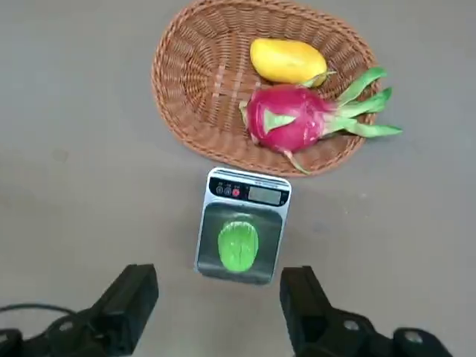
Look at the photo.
Query: What's nearer the camera in this picture, the pink dragon fruit at pixel <291, 118> or the woven basket?
A. the woven basket B. the pink dragon fruit
Result: B
Query: between the yellow-orange fruit at pixel <286, 59> and the white electronic scale which is further from camera
A. the yellow-orange fruit B. the white electronic scale
Result: B
Query: Is the breadth of the green apple smaller than 0.1 m?
A. Yes B. No
Result: A
Query: What's the distance from my viewpoint to the green apple?
A. 0.883 m B. 0.438 m C. 0.217 m D. 1.780 m
Result: B
